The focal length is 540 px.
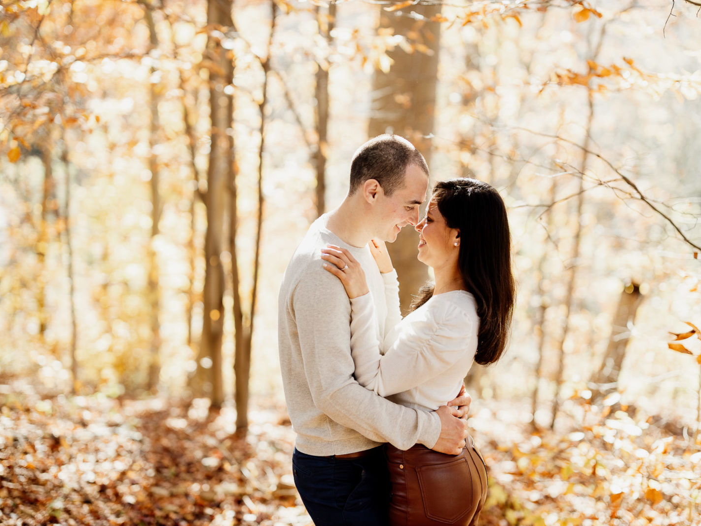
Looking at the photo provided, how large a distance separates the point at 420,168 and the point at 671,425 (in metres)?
6.98

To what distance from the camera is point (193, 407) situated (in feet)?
26.5

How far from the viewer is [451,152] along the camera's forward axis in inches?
287

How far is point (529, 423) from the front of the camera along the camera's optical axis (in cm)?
784

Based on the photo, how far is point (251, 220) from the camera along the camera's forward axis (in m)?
12.3

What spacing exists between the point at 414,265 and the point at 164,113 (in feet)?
28.7

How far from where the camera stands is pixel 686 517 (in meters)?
3.47

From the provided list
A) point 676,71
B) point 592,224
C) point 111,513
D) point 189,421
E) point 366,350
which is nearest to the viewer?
point 366,350

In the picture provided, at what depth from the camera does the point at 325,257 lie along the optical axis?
2057mm

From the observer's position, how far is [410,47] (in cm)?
436

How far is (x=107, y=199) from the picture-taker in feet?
43.5

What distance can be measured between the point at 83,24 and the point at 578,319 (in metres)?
13.0

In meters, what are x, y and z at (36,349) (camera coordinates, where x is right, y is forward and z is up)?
(-5.25, 9.11, -1.45)

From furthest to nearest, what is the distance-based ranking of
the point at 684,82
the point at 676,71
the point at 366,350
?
the point at 676,71, the point at 684,82, the point at 366,350

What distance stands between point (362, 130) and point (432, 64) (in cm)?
526

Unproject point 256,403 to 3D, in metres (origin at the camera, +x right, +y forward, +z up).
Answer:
(-1.62, 9.33, -2.42)

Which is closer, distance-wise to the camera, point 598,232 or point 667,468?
point 667,468

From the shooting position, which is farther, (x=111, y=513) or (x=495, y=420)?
(x=495, y=420)

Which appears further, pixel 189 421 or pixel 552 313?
pixel 552 313

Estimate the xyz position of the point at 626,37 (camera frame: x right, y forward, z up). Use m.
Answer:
(5.09, 9.82, 4.16)

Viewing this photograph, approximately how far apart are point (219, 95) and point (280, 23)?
4155mm

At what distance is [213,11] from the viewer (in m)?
6.69

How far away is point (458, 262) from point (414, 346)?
45cm
